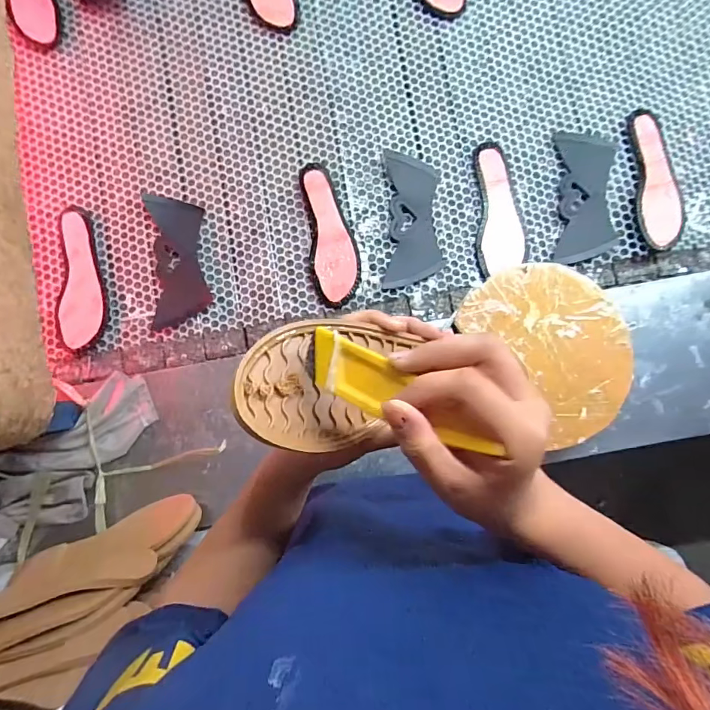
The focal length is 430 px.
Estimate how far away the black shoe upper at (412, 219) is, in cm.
68.1
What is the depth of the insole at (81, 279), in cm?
67.5
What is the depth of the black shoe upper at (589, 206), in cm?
68.4
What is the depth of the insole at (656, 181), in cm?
67.6
